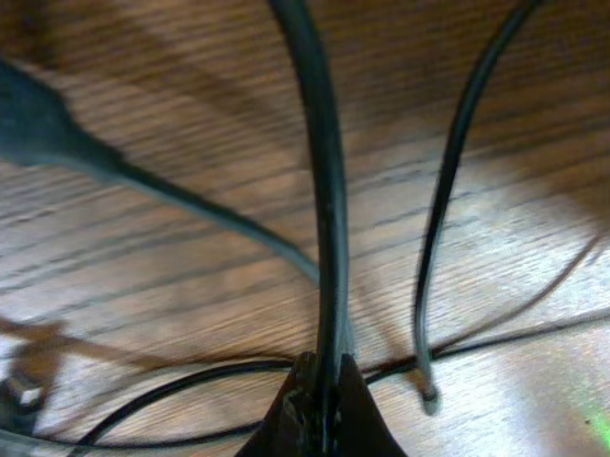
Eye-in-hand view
Which one is more in the foreground, pixel (181, 19) or pixel (295, 321)? Tell me briefly.
Answer:
Pixel (181, 19), it seems.
What is the distance between the camera and pixel (538, 366) (cm)? Tell me briefly.
Answer:
I'd estimate 16.9 centimetres.
Say which is more distant from the camera: pixel (90, 419) or pixel (9, 273). Tell me briefly.
Answer:
The more distant is pixel (90, 419).
Does the camera see pixel (587, 353) at a greater distance than pixel (375, 74)?
Answer:
yep
Give an estimate of the distance between pixel (295, 321) and pixel (9, 273). (Unit: cm) Tell me briefly.
Answer:
Close to 7.1 centimetres.
how far is pixel (90, 419) from pixel (538, 366) in real life
(Unit: cm) Tell me briefly.
Answer:
~16.9 centimetres
